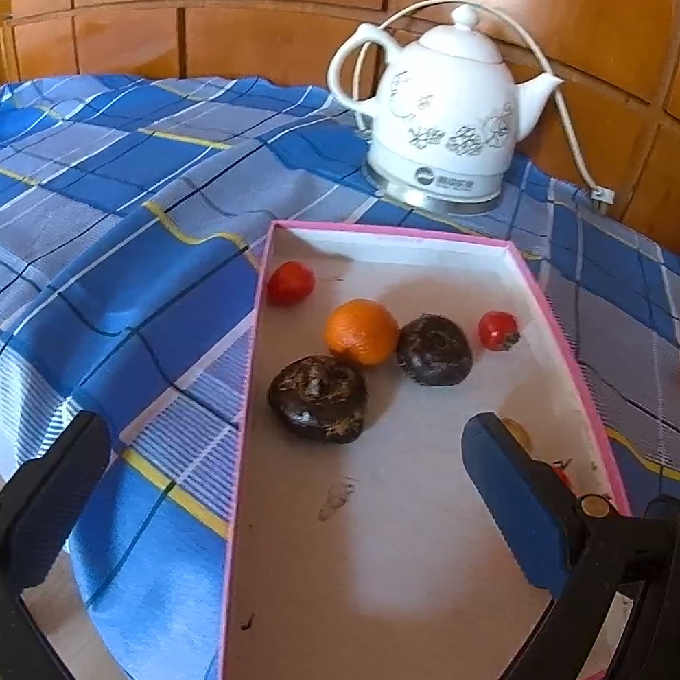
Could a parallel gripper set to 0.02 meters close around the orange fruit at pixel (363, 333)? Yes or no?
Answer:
no
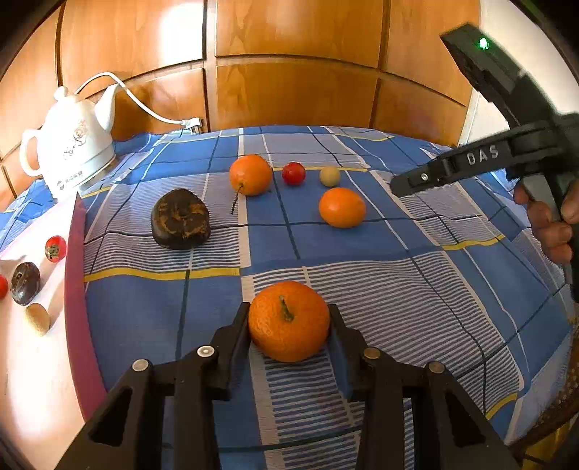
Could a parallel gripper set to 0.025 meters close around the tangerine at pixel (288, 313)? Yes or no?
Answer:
no
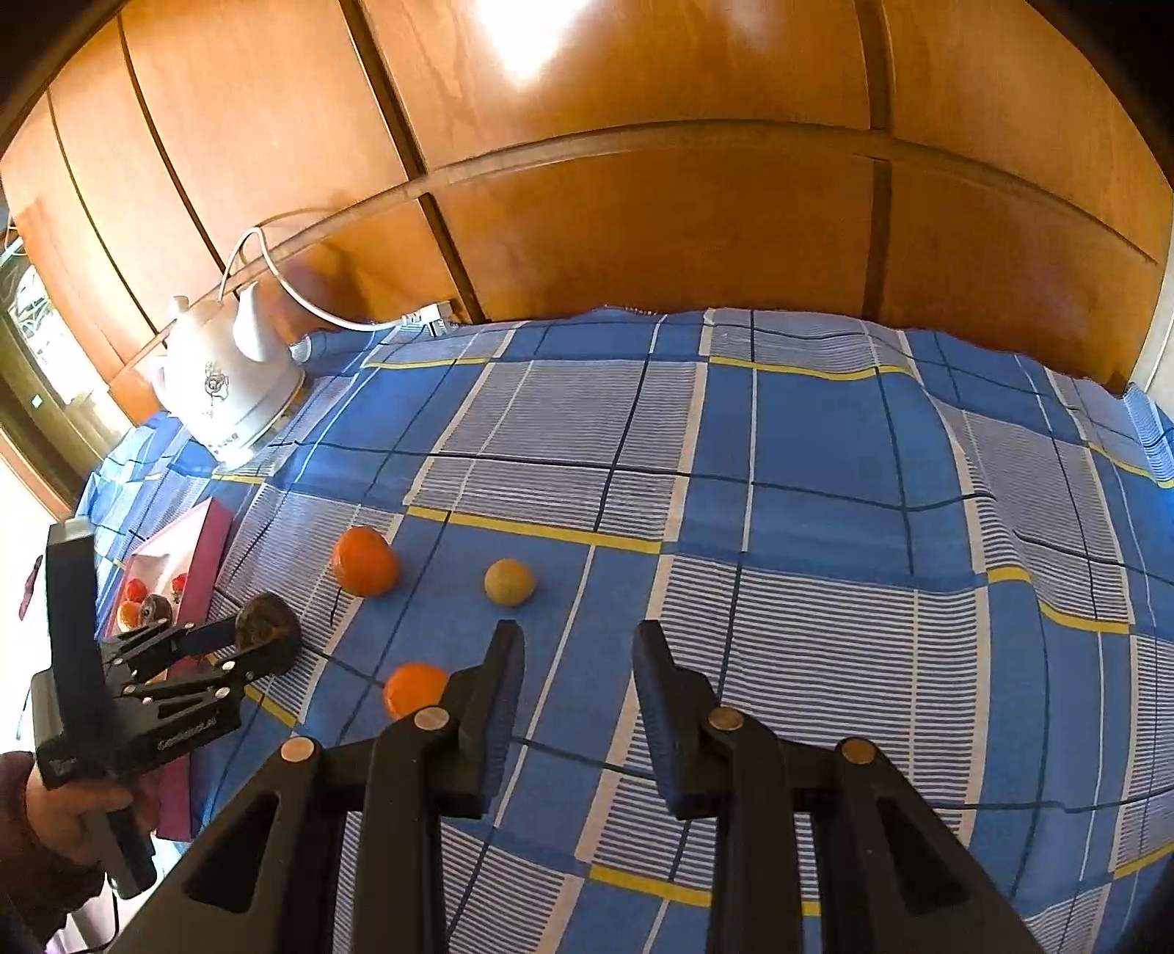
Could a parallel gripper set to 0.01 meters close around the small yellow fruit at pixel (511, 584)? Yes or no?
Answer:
no
